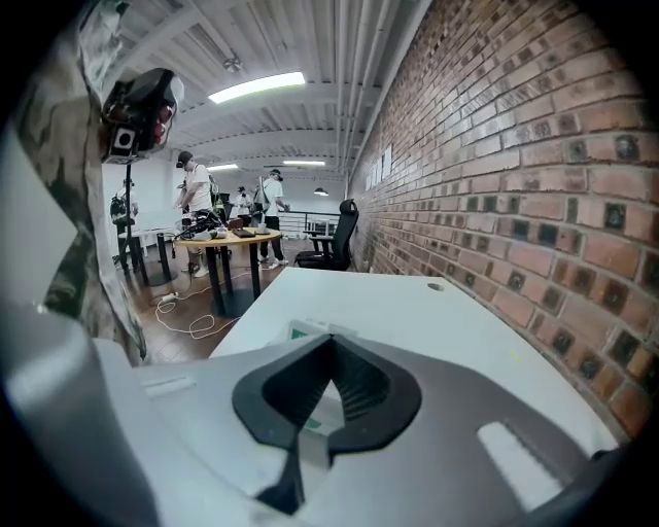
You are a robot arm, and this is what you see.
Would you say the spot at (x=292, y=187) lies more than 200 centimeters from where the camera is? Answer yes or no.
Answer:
yes
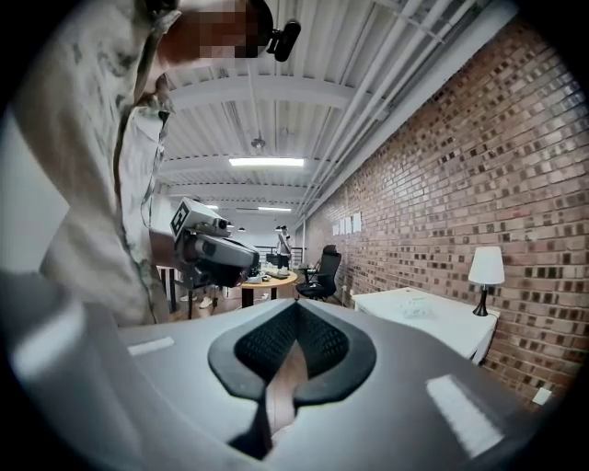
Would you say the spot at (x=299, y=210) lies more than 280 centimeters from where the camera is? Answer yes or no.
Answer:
yes
